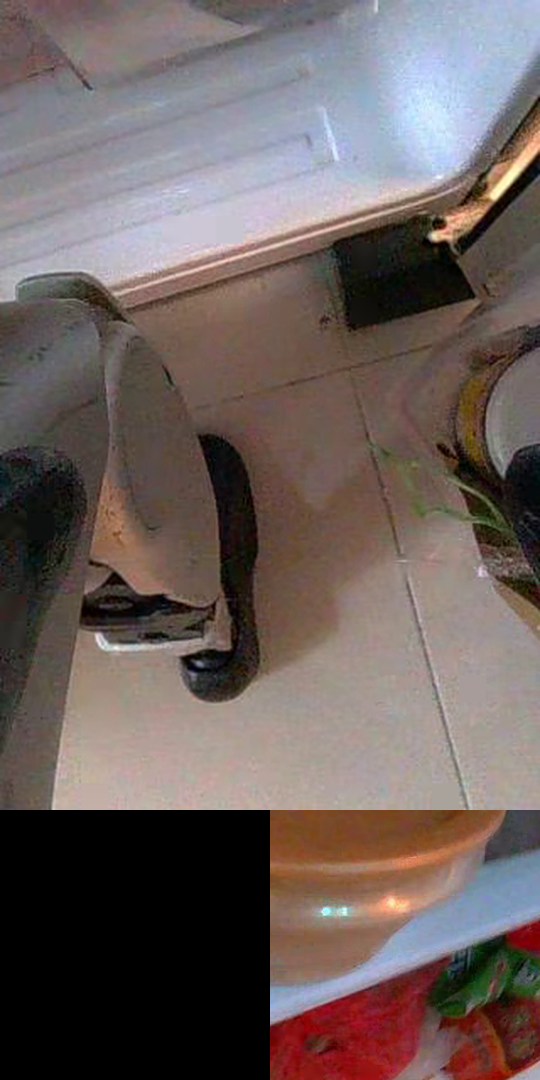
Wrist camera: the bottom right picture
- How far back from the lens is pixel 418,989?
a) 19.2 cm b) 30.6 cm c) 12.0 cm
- b) 30.6 cm
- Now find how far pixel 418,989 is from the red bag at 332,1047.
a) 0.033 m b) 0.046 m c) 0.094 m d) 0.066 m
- d) 0.066 m
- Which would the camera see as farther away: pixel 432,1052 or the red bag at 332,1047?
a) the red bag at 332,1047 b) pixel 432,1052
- b) pixel 432,1052
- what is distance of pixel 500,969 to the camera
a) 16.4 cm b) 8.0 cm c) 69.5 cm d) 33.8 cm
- d) 33.8 cm
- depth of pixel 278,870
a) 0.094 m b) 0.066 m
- a) 0.094 m
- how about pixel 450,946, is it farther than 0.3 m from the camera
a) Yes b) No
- b) No
